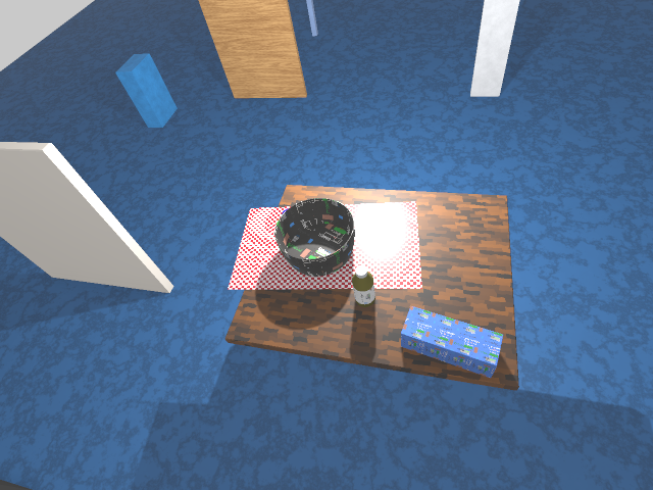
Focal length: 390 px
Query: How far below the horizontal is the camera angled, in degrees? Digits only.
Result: 51
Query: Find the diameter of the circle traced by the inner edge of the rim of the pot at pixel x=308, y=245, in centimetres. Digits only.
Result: 23
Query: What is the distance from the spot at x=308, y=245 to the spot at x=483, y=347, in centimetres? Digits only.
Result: 58
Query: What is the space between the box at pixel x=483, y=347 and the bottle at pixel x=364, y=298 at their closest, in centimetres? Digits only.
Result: 11
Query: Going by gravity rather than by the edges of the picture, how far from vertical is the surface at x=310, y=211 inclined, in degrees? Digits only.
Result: 7
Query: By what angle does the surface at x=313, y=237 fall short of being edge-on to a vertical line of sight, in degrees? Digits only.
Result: 90
